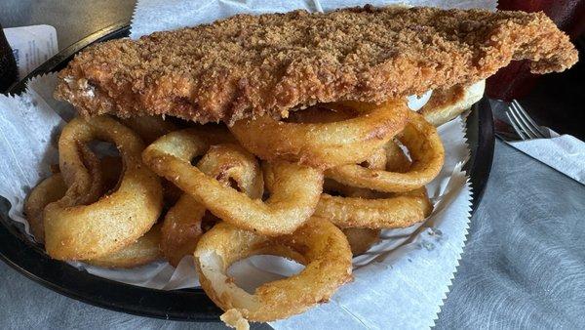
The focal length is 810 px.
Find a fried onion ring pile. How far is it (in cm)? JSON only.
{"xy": [241, 195], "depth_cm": 36.8}
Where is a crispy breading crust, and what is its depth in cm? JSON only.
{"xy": [305, 61], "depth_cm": 37.9}
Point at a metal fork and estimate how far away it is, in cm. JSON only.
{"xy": [525, 123], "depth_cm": 55.4}
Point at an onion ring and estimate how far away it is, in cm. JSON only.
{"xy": [323, 136], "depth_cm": 37.5}
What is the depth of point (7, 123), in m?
0.428
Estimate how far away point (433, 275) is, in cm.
38.3
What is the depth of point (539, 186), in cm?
52.2
